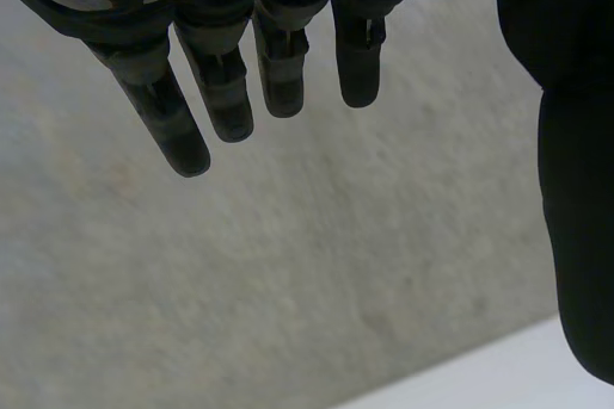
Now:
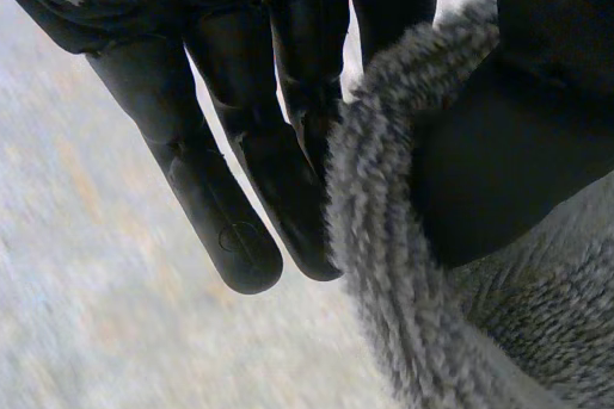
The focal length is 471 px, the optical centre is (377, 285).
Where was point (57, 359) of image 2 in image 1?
out of view
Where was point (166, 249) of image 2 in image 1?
[68, 132]
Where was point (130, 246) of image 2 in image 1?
[27, 120]
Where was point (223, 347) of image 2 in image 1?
[121, 241]
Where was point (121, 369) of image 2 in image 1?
[7, 247]
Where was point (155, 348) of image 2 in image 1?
[48, 232]
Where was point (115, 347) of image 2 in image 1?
[1, 224]
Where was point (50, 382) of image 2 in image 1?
out of view
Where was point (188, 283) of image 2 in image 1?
[89, 171]
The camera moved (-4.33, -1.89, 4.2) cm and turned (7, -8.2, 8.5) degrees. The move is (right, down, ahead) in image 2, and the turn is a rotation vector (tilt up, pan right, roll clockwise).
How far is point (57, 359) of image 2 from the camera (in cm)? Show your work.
Match in image 1: out of view, so can't triangulate
Estimated depth ~ 57.7 cm
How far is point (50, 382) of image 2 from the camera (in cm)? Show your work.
Match in image 1: out of view, so can't triangulate
Estimated depth ~ 57.5 cm
